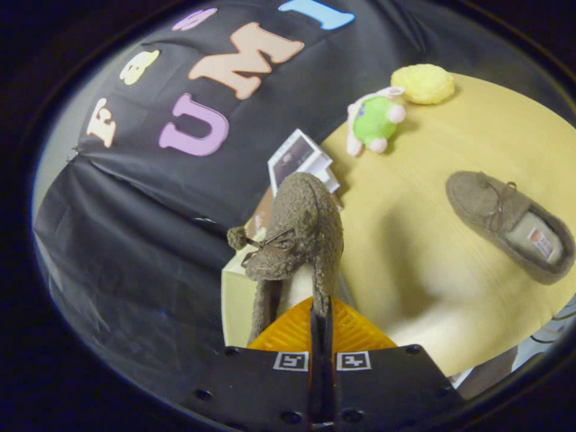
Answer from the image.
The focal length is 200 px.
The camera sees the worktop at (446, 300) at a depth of 7.2 inches.
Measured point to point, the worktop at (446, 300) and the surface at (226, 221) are 42.7 inches apart.
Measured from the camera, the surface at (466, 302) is 6.1 inches away.
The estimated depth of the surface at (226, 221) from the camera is 43.3 inches.
